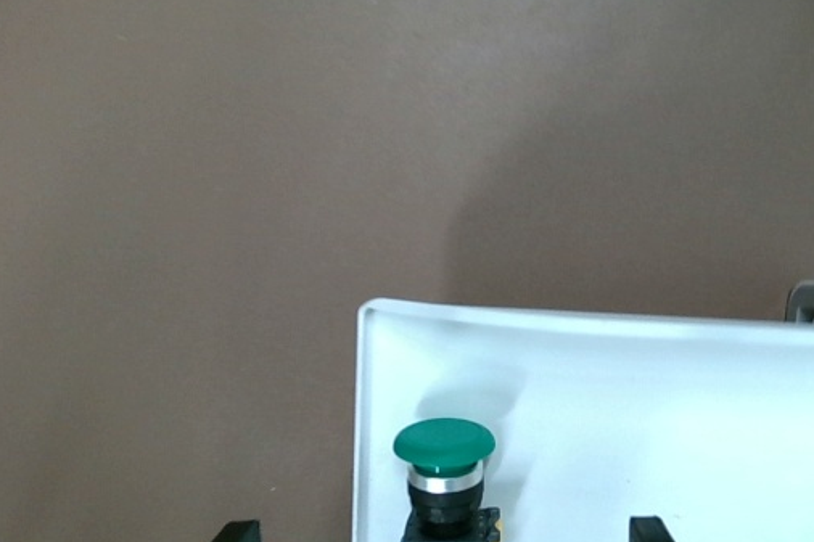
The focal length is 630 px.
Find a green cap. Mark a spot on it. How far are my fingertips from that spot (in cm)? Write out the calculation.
Where the fingertips would meet: pixel (445, 530), depth: about 16.4 cm
Green cap: pixel (441, 446), depth: about 23.2 cm
Forward = object depth - fingertip depth = 23.2 - 16.4 = 6.8 cm
Right of the fingertips: about -0.6 cm
Down from the fingertips: about -0.6 cm
Distance = sqrt(forward^2 + right^2 + down^2) = sqrt(6.8^2 + (-0.6)^2 + (-0.6)^2) = 6.9 cm
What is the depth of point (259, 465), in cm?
34.2
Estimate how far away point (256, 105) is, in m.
0.319
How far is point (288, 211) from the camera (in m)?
0.326
